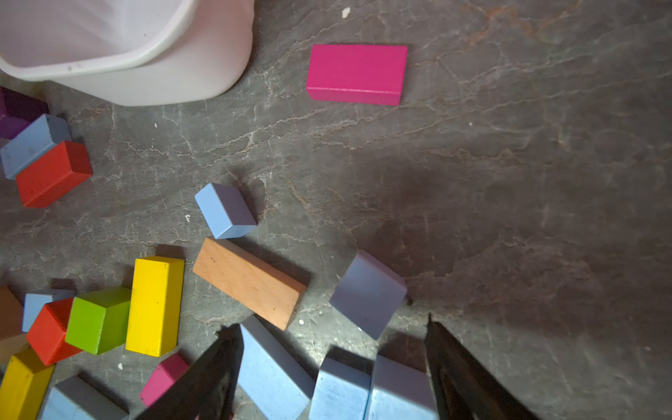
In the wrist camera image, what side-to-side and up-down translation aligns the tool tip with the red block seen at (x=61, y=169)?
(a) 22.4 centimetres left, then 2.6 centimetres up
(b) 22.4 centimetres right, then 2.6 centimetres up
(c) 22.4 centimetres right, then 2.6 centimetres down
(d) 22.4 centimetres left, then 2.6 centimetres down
(a) 22.4 centimetres left, then 2.6 centimetres up
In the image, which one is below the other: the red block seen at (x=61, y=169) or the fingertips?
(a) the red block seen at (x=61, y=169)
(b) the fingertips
(b) the fingertips
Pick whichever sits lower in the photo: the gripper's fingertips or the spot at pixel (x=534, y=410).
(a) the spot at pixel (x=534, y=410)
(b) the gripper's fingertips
(a) the spot at pixel (x=534, y=410)
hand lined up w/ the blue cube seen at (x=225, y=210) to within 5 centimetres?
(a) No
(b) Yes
(a) No
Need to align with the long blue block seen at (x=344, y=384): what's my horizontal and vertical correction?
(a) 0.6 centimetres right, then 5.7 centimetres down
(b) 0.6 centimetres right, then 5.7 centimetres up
(a) 0.6 centimetres right, then 5.7 centimetres down
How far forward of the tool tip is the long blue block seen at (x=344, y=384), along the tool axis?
1.5 centimetres
